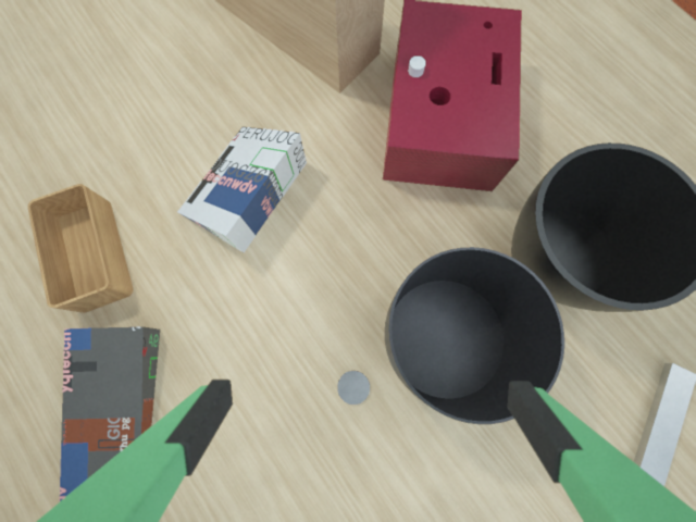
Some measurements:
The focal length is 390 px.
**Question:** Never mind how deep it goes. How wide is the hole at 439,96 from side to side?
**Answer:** 0.014 m

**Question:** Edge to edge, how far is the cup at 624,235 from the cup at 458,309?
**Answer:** 0.011 m

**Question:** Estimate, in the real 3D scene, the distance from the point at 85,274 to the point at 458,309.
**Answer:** 0.251 m

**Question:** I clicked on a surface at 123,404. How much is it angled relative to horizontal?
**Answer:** 10 deg

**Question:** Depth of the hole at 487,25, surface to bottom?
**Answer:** 0.005 m

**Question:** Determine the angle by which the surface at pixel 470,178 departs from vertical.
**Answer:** 0 deg

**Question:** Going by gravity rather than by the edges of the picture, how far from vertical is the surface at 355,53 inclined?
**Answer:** 0 deg

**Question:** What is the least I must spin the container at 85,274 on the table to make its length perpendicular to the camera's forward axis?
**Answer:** 69 deg

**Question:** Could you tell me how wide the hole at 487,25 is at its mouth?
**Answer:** 0.006 m

